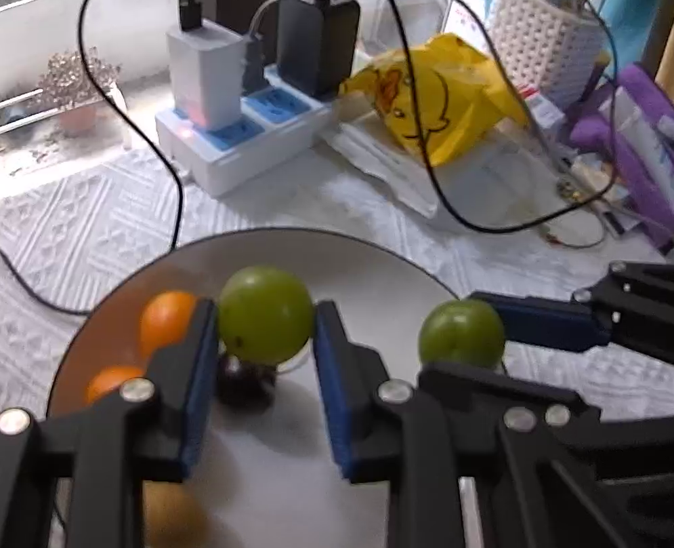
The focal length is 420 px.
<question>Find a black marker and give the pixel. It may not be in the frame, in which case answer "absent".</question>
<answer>absent</answer>
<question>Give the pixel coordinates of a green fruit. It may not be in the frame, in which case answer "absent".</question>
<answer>(x=265, y=323)</answer>
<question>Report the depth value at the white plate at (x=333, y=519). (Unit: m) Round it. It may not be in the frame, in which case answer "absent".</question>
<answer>0.14 meters</answer>
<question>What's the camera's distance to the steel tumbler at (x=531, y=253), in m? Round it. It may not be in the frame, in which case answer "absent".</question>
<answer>absent</answer>
